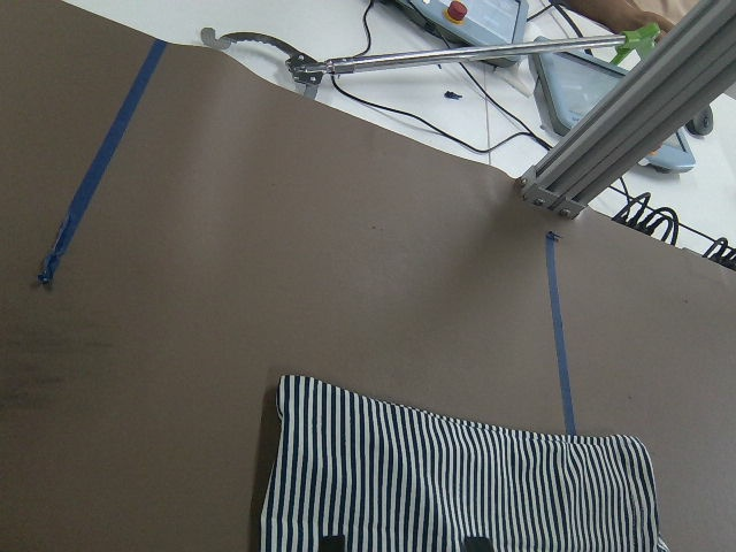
Relative to the camera, the spot at 219,102 sits at a depth of 45cm.
Checking the spot at 662,529 against the spot at 69,390, the one with less depth is the spot at 69,390.
The distance from the spot at 228,71 to the spot at 662,529 is 53cm.
Between the spot at 228,71 and the spot at 285,481, the one closer to the camera is the spot at 285,481.
The scene depth at the spot at 637,308 is 54cm.
In camera coordinates, the spot at 75,250 has a depth of 34cm.
